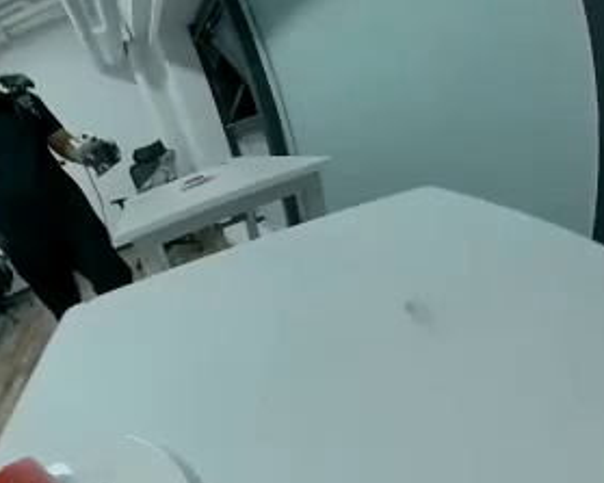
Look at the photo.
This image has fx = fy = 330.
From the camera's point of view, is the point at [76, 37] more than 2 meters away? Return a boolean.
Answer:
true
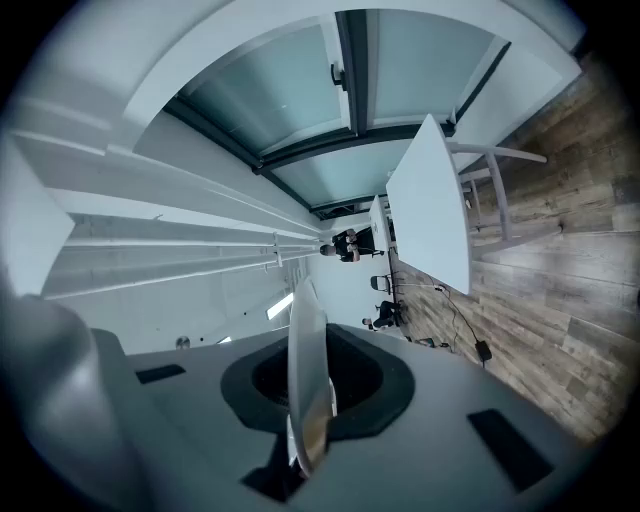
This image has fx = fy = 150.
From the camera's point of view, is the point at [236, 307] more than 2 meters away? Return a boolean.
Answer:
true
